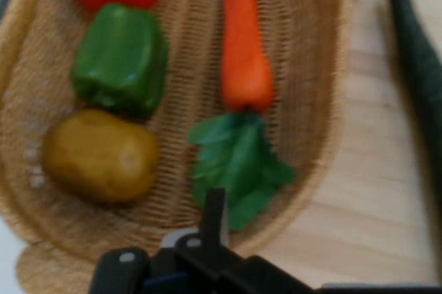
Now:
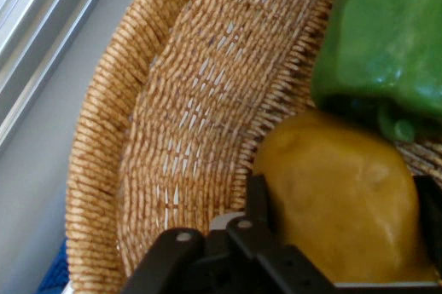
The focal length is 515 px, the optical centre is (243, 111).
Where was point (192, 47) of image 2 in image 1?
[28, 84]
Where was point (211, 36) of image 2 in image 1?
[38, 78]
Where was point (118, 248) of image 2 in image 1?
out of view
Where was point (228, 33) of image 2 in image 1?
[48, 76]
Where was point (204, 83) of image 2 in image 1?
[38, 103]
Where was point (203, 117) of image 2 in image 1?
[40, 123]
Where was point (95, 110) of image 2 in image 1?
out of view
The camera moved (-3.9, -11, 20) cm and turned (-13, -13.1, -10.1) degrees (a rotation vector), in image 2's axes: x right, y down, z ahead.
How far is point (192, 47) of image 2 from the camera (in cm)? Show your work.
In image 1: (28, 84)
Lens distortion: small
With the camera's turn undone = (28, 84) rotated by (13, 13.1, 10.1) degrees = (168, -58)
Disparity in y = -58 - 47 = -105 px
Pixels from centre = -58 - 111 = -169 px
Depth = (focal length * move down - pixels from centre * move ahead) / disparity = (515 * (-11) - (-169) * 20) / (-105) = (-5665 - (-3380)) / (-105) = -2285 / (-105) = 21.8 cm
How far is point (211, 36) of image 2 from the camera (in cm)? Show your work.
In image 1: (38, 78)
Lens distortion: small
With the camera's turn undone = (38, 78) rotated by (13, 13.1, 10.1) degrees = (178, -63)
Disparity in y = -63 - 36 = -99 px
Pixels from centre = -63 - 111 = -174 px
Depth = (focal length * move down - pixels from centre * move ahead) / disparity = (515 * (-11) - (-174) * 20) / (-99) = (-5665 - (-3480)) / (-99) = -2185 / (-99) = 22.1 cm
